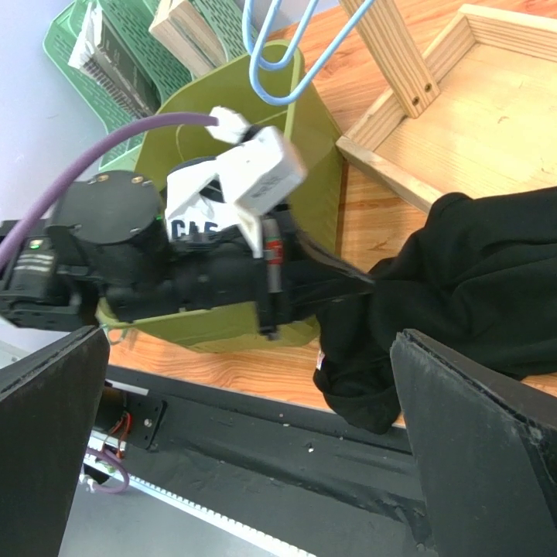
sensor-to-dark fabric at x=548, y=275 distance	16 inches
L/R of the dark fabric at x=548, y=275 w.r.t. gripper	Right
